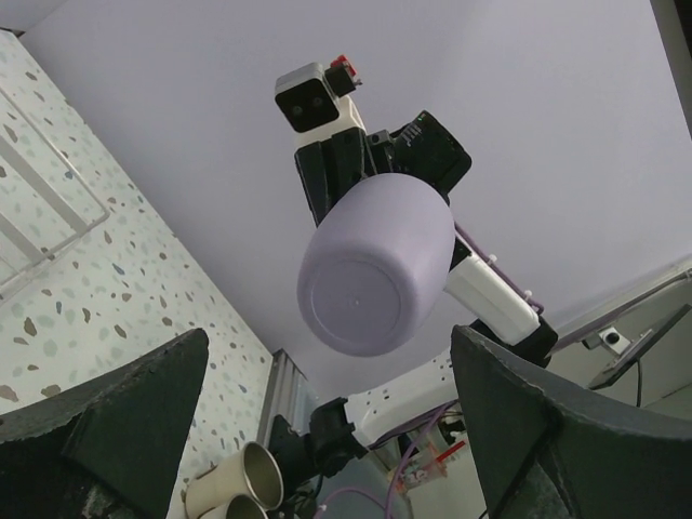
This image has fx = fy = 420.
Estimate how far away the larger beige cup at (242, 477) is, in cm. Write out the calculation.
True size ≈ 10.3 cm
Edges: (189, 484), (279, 473)
Size in pixels = √((279 - 189)² + (484 - 473)²) = 91 px
Distance from the camera = focal length × true size / size in pixels = 420 × 10.3 / 91 = 47.5 cm
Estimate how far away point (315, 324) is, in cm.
18.1
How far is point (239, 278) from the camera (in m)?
0.868
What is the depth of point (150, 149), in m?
0.778
